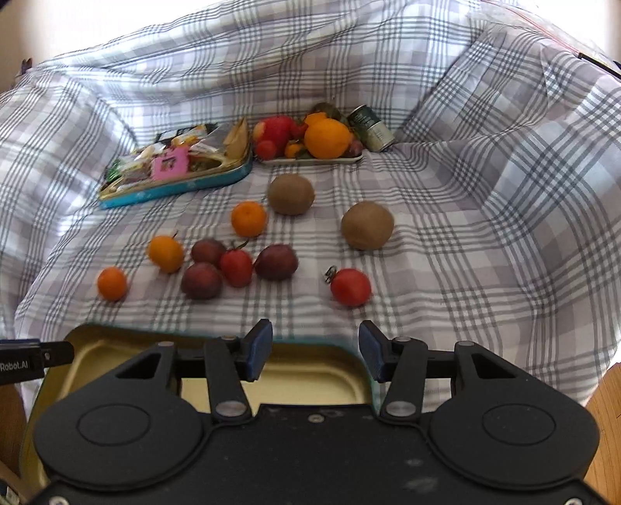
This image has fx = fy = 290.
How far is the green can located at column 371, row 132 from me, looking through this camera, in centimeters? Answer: 51.1 cm
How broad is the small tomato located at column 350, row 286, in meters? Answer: 0.037 m
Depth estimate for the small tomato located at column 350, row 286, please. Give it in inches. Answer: 9.8 in
